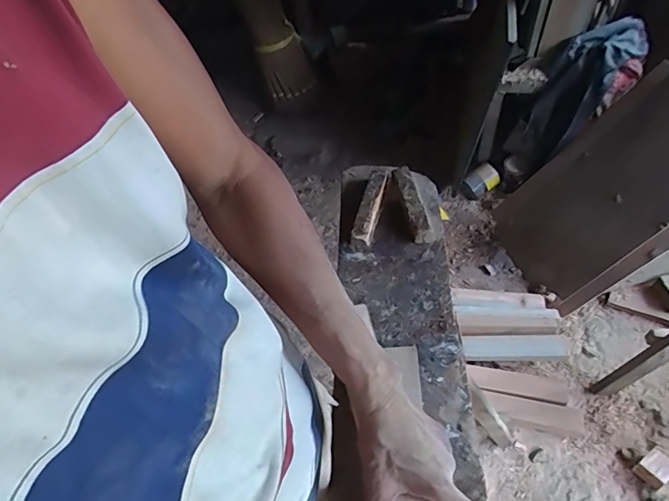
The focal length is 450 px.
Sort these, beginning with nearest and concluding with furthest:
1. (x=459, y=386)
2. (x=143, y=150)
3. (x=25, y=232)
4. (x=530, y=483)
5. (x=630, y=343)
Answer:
(x=25, y=232) < (x=143, y=150) < (x=459, y=386) < (x=530, y=483) < (x=630, y=343)

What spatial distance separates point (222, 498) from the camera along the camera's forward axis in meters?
0.279

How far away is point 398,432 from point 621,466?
1.099 meters

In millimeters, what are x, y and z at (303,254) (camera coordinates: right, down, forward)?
(-30, 4, 441)

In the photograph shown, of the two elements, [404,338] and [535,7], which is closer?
[404,338]

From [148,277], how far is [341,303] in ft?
0.739

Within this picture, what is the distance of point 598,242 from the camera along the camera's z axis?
58.71 inches

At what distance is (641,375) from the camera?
118.0cm

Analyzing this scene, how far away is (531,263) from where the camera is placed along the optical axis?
5.155ft

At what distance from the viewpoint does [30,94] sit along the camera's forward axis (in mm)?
184

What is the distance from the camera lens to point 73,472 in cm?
20.6

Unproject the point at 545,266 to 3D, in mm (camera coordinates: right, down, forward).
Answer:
(723, 54, 1540)

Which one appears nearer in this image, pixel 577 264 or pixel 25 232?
pixel 25 232

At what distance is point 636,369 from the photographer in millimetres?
1168

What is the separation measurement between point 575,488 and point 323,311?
1130mm

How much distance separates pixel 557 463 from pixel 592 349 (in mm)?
372

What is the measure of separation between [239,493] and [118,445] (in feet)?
0.322

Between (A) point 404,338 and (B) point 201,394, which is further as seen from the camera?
(A) point 404,338

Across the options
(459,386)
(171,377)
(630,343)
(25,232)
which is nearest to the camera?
(25,232)

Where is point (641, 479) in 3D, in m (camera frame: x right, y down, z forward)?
(0.799, 0.596, 1.175)

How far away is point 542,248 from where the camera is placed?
1580mm

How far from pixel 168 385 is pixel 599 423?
54.22 inches

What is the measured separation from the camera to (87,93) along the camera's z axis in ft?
0.672
